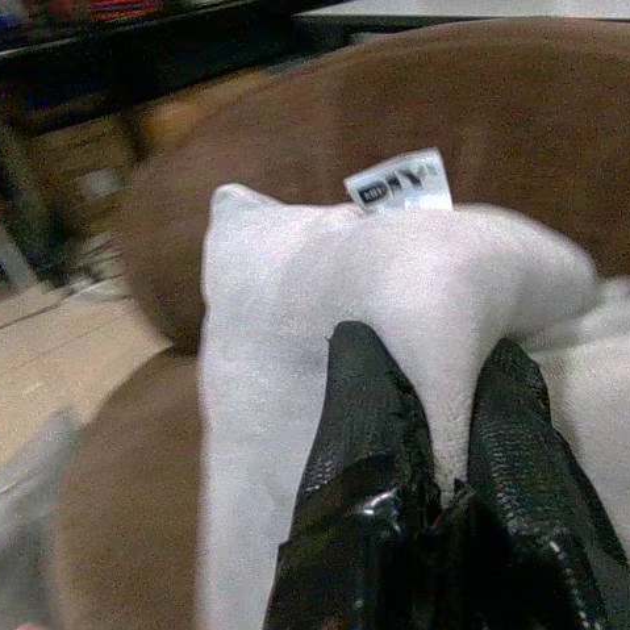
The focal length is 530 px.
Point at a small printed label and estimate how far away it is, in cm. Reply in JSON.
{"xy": [407, 183], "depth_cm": 64.1}
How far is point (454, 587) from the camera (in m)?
0.059
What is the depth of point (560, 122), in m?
0.543
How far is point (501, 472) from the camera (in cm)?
6.0
